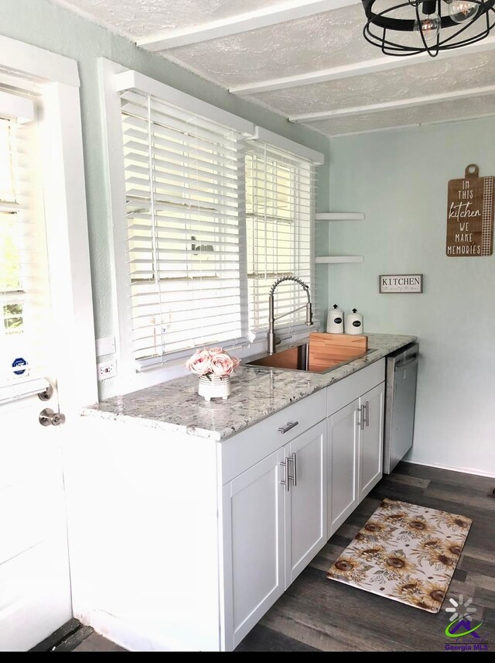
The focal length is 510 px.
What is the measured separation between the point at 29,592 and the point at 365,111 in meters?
3.01

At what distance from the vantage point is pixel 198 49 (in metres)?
2.23

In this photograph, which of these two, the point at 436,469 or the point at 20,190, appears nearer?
the point at 20,190

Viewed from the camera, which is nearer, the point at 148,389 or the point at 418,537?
the point at 148,389

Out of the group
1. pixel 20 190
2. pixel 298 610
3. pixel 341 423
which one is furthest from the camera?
pixel 341 423

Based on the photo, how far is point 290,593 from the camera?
2.30 meters

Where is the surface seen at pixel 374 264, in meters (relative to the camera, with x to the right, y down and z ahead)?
(0.95, -0.50, 3.80)

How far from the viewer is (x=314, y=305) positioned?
149 inches

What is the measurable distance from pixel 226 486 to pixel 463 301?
2481 millimetres

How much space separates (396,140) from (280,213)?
1.08 meters

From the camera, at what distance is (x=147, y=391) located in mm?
2197

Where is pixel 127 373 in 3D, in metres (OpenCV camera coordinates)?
(-0.51, 0.18, 2.15)

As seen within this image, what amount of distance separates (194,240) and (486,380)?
7.43ft

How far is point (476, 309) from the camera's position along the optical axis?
3.47 meters

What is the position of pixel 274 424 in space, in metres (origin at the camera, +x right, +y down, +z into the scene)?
(0.11, 0.36, 1.99)

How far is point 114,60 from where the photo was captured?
2.05 m

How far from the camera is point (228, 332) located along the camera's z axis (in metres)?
2.83

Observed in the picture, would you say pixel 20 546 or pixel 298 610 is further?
pixel 298 610

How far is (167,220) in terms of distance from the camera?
2293 millimetres

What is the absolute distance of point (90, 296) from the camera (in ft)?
6.42

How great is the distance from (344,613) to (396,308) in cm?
219

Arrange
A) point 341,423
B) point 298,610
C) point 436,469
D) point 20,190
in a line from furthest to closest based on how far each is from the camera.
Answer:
point 436,469 > point 341,423 > point 298,610 > point 20,190

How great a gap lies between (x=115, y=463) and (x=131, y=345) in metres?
0.50
